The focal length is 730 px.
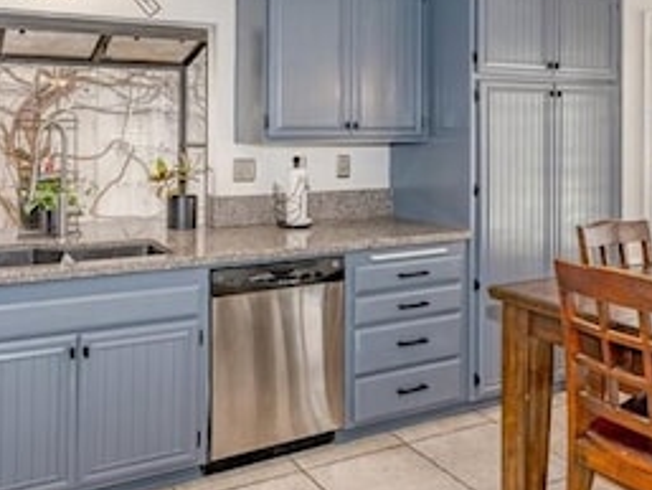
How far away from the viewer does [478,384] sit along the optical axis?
12.9 feet

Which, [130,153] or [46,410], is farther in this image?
[130,153]

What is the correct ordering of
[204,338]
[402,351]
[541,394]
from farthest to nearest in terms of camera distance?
[402,351] > [204,338] > [541,394]

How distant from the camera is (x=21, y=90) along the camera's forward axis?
11.0ft

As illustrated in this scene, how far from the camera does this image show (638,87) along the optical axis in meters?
4.29

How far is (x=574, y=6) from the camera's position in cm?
399

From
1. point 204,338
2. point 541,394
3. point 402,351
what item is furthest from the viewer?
point 402,351

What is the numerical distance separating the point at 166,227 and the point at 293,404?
3.54ft

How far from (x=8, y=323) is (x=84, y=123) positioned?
1.27 metres

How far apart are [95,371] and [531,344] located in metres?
1.59

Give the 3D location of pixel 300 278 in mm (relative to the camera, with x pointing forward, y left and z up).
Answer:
(3254, 120, -131)

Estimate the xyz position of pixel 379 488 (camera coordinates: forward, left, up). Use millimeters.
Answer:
(3118, -206, -970)

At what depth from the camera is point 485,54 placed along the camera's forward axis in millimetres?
3716

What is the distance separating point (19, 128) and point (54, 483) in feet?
5.30

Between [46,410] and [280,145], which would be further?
[280,145]

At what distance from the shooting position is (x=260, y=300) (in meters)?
3.15

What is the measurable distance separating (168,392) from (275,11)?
5.97 feet

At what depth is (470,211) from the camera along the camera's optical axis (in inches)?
149

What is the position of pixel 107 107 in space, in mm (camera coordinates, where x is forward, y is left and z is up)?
(3575, 1106, 699)

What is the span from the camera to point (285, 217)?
3.79m

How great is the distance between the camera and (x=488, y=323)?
3.91 meters

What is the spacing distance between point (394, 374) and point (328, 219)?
36.5 inches

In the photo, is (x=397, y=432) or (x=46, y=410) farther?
(x=397, y=432)
